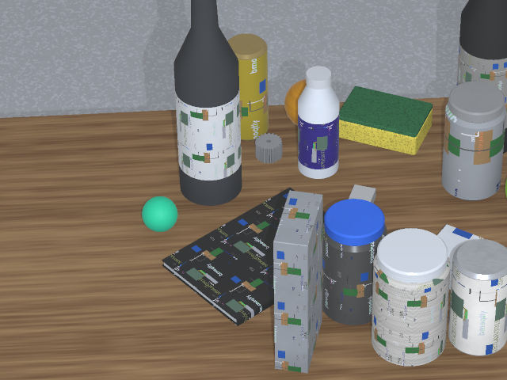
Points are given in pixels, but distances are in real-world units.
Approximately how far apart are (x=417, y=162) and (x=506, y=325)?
339mm

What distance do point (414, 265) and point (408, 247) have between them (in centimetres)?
3.0

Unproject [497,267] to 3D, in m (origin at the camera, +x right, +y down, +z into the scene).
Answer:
(0.263, 0.084, 2.172)

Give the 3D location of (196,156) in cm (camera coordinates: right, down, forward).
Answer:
(-6.7, -4.0, 240.3)

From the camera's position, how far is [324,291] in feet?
7.453

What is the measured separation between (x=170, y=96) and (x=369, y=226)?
1.916 m

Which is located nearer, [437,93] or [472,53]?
[472,53]

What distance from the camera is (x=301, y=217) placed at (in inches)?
84.26

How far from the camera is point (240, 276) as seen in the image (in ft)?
7.664

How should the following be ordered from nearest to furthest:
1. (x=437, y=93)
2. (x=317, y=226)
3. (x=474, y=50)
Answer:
(x=317, y=226) → (x=474, y=50) → (x=437, y=93)

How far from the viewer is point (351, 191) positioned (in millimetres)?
2442

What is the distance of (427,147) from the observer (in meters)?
2.528

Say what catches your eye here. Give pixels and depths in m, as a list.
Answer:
- jar (410, 297): 2.157 m
- box (298, 281): 2.140 m

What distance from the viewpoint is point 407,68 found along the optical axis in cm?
414.6

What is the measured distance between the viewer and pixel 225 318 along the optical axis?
2296mm

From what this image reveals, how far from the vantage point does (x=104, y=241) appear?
7.877 ft

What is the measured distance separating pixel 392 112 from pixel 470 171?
0.535 ft

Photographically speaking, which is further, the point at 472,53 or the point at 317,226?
the point at 472,53
